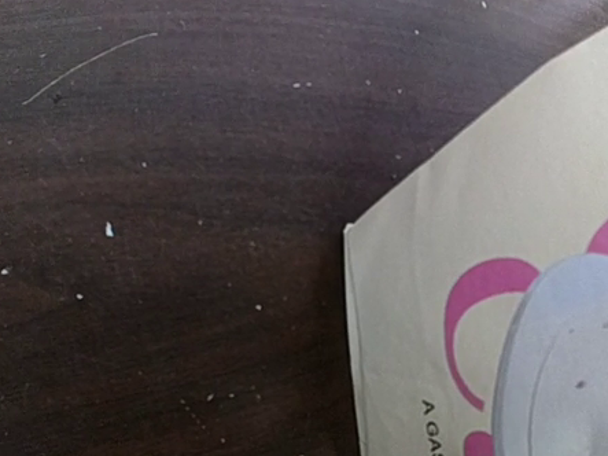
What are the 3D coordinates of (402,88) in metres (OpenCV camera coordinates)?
(0.043, -0.063, 0.197)

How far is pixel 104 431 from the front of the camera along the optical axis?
113 millimetres

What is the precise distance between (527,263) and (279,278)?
8.4cm

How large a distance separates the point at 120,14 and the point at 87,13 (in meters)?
0.013

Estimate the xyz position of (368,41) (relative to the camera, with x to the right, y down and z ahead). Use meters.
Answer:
(0.027, -0.086, 0.199)

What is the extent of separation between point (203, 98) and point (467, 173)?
0.326 feet

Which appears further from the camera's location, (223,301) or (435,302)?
(223,301)

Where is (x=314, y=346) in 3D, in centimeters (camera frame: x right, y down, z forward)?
(0.3, 3.8, 14.4)

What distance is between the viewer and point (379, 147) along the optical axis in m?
0.181

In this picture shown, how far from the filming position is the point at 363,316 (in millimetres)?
132

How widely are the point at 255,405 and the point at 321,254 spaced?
0.179 feet

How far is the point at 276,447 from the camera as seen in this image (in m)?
0.129

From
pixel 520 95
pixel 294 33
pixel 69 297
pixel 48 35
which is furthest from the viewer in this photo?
pixel 294 33

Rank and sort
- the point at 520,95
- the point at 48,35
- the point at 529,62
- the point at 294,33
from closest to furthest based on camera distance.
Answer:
the point at 520,95 < the point at 48,35 < the point at 294,33 < the point at 529,62

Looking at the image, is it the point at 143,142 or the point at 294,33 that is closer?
the point at 143,142

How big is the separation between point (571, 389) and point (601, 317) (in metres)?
0.015

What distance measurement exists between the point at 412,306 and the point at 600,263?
0.051 meters

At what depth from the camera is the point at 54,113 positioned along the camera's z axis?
0.135 m

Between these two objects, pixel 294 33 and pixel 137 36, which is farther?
pixel 294 33

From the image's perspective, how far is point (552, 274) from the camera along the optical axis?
7.7cm

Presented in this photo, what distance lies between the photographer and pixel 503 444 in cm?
8.2

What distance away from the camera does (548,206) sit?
79 millimetres

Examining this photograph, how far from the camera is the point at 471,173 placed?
0.318 ft
